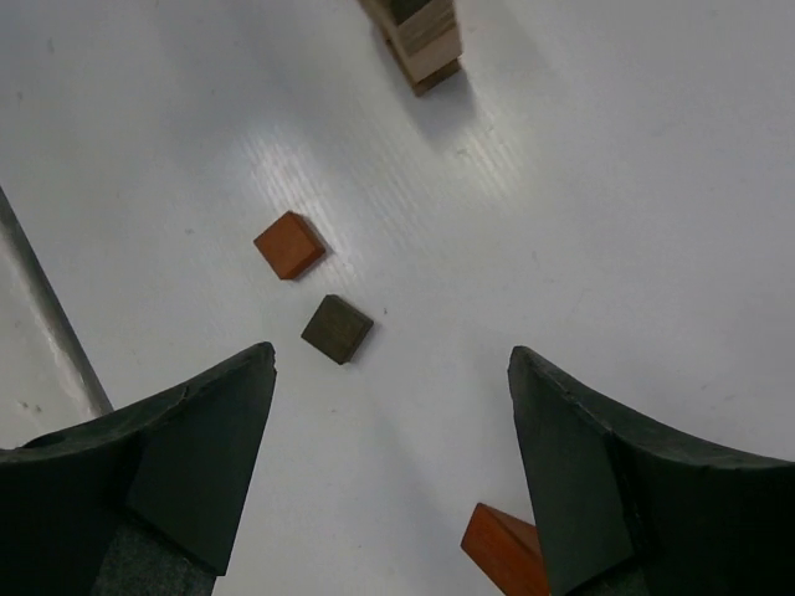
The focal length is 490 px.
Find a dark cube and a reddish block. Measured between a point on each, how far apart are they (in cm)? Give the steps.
Dark cube: at (337, 328), depth ≈ 27.8 cm
Reddish block: at (503, 546), depth ≈ 25.8 cm
Offset across the image ≈ 14.7 cm
Depth offset = 27.8 − 25.8 = 2.0 cm
Straight-line distance = √(offset across the image² + depth offset²) = √(14.7² + 2.0²) = 14.8 cm
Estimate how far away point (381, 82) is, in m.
0.284
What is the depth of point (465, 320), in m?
0.278
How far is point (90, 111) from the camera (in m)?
0.321
